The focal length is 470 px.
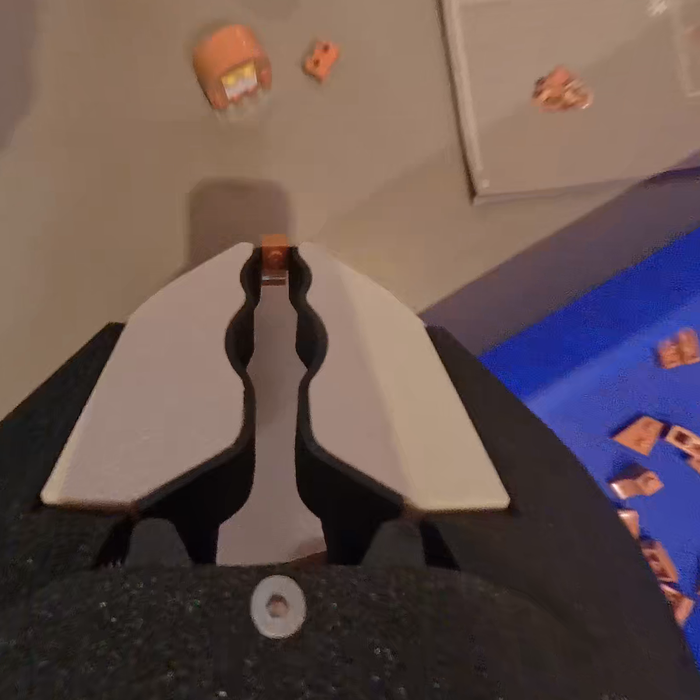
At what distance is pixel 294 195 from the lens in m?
0.215

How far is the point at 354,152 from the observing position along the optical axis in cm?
21.6

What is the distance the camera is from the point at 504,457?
78 mm

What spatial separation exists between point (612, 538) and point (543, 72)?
221 millimetres

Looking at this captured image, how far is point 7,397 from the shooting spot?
0.211 metres

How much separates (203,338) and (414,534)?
0.163 feet

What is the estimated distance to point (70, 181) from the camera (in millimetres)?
202

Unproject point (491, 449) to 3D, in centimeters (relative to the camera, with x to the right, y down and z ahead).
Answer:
(2.0, 1.4, 7.9)

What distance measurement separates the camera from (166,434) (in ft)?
0.235

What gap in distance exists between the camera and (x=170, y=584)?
5.3 centimetres

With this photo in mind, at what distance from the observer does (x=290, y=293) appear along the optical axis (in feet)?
0.395

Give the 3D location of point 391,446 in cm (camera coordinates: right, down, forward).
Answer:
(0.5, 1.4, 7.6)

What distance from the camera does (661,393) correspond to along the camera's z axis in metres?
0.242

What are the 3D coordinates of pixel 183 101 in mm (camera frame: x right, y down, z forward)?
(-81, -121, 204)

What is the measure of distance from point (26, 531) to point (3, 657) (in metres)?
0.016
